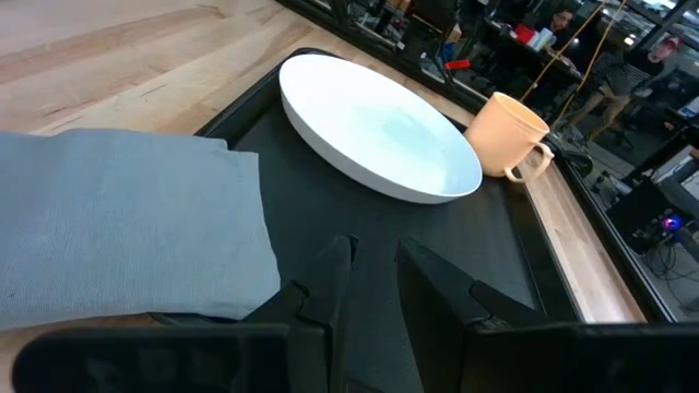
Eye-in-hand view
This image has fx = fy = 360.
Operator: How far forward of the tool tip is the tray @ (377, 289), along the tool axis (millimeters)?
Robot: 116 mm
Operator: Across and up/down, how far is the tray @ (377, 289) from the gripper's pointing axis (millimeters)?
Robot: right 10 mm; down 93 mm
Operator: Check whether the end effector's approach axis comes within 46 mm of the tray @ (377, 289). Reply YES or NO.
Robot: NO
